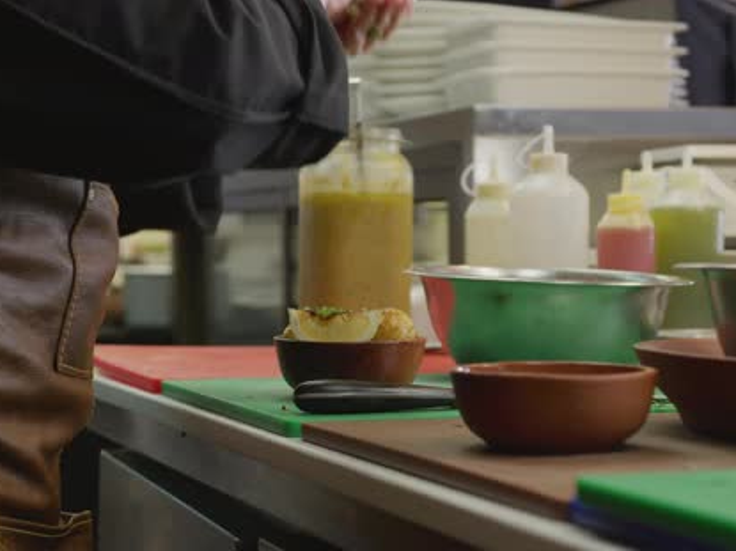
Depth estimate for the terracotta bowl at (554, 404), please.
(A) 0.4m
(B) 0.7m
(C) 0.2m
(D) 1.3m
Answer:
D
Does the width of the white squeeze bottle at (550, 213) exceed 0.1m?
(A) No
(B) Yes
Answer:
A
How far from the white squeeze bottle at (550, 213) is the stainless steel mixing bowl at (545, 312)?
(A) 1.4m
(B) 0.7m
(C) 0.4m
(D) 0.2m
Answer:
C
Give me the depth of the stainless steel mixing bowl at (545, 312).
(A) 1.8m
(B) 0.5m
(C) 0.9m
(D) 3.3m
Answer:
A
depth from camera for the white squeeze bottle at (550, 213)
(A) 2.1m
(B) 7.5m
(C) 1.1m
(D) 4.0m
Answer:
A
